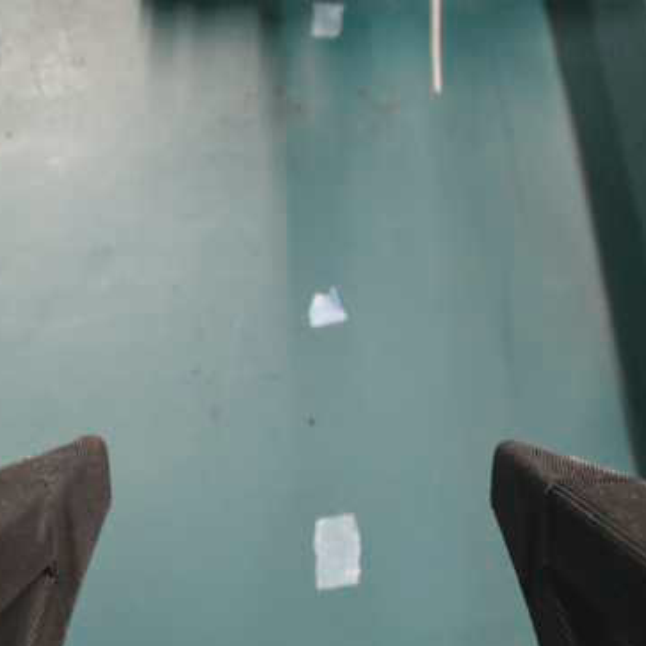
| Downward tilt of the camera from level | 50 degrees |
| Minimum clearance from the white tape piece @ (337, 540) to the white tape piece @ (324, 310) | 6 cm |
